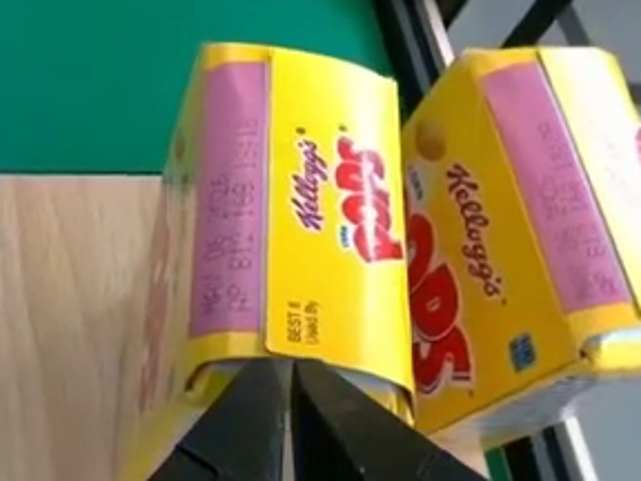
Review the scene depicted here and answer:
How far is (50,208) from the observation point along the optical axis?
0.24 meters

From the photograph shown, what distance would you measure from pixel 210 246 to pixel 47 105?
22.2cm

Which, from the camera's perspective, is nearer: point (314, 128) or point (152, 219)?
point (314, 128)

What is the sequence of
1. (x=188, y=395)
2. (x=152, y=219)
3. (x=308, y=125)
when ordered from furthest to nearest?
1. (x=152, y=219)
2. (x=308, y=125)
3. (x=188, y=395)

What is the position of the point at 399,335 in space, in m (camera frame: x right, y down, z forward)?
(0.013, 0.017, 0.128)

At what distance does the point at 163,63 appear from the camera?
0.35 meters

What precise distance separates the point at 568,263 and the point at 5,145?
24.4 cm

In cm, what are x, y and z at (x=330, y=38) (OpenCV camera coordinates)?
(0.4, -10.6, 39.1)

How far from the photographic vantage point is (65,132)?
0.31 m

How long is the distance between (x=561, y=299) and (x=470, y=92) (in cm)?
5.1

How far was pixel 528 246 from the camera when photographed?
0.15m

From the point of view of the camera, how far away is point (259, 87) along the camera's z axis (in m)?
0.14

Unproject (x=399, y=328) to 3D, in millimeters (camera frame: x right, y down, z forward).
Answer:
(13, 16, 129)

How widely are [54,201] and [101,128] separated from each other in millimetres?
82

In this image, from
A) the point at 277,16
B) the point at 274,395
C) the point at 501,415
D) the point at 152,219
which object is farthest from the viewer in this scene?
the point at 277,16

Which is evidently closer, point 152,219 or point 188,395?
point 188,395

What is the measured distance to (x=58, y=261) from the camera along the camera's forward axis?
0.773 feet

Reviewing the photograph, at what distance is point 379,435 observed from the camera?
0.08 metres

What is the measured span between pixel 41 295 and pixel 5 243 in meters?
0.02

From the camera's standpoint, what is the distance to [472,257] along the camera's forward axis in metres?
0.16

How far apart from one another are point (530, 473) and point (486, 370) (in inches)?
6.13

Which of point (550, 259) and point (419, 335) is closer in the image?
point (550, 259)

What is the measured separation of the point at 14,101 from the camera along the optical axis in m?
0.31
